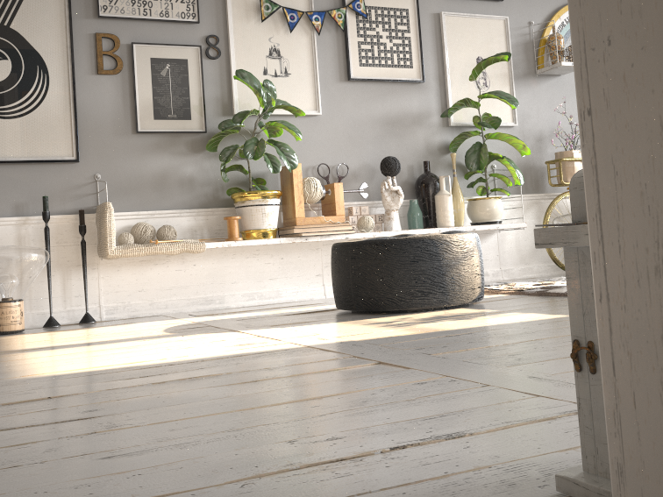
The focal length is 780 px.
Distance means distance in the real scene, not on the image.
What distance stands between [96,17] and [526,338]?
3.19 m

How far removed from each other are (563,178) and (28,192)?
11.7ft

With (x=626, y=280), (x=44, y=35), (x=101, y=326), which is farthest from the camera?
(x=44, y=35)

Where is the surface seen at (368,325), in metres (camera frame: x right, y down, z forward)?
(0.15, 0.30, 3.06)

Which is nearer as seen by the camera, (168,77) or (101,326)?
(101,326)

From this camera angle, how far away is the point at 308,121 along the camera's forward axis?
489cm

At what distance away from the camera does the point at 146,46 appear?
4437 mm

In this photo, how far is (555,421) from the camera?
4.35ft

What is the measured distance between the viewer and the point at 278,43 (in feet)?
15.7

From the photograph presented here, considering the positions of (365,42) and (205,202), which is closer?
(205,202)

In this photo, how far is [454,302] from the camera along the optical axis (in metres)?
3.49

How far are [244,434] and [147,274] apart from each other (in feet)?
10.4

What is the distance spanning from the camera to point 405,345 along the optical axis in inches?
94.5

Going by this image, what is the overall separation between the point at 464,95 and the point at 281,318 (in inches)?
99.3

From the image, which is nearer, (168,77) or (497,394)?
(497,394)

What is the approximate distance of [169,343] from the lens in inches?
115

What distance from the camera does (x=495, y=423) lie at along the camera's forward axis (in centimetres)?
133

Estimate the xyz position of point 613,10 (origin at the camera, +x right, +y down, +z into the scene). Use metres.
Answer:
(0.20, -0.17, 0.54)

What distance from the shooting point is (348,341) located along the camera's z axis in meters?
2.59

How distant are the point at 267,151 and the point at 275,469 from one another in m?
3.75

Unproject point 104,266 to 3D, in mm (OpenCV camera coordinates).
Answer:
(-1268, 97, 4329)

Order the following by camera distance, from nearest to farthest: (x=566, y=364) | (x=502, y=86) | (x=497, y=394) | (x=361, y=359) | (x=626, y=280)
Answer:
(x=626, y=280) → (x=497, y=394) → (x=566, y=364) → (x=361, y=359) → (x=502, y=86)

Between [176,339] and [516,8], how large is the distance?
3896mm
